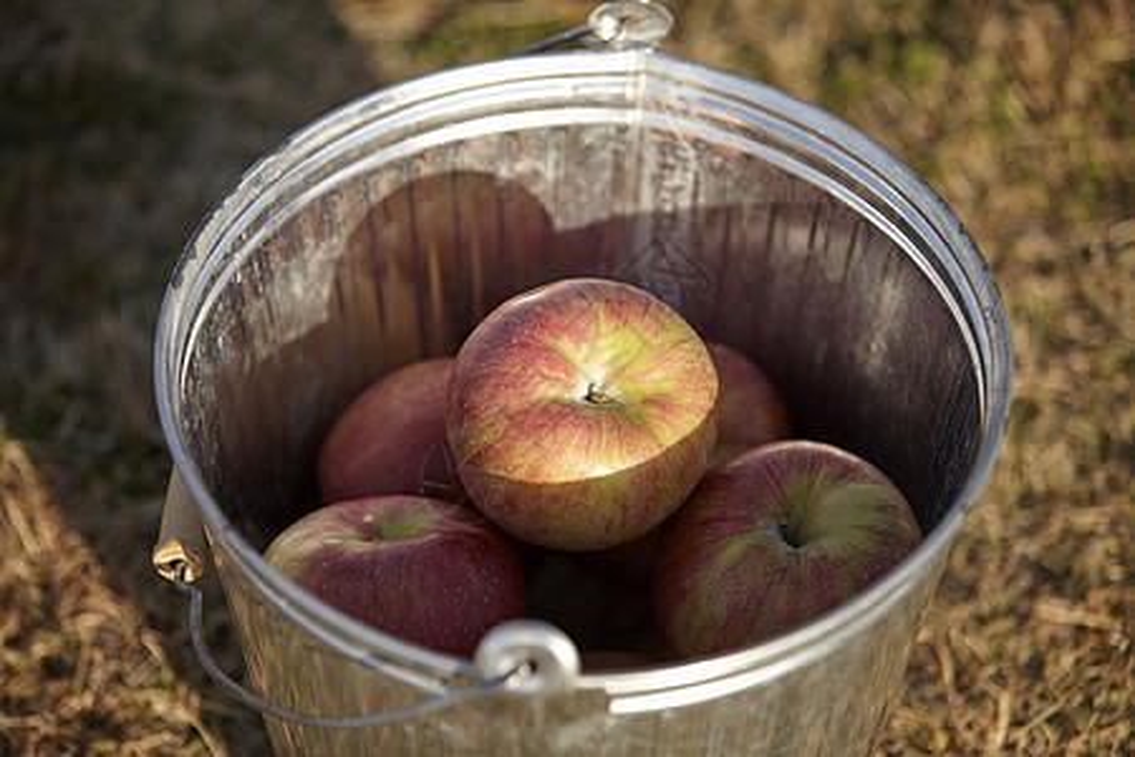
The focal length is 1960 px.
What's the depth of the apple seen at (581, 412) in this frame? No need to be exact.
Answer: Approx. 56cm
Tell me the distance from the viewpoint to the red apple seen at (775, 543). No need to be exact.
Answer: Approx. 56cm
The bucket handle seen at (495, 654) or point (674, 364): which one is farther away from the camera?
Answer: Point (674, 364)
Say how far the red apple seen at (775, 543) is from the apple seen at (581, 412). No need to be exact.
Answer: Approx. 7cm
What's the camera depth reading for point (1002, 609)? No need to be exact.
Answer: Approx. 76cm
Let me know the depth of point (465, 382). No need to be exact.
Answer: Approx. 57cm
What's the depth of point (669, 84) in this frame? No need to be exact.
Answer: Approx. 65cm
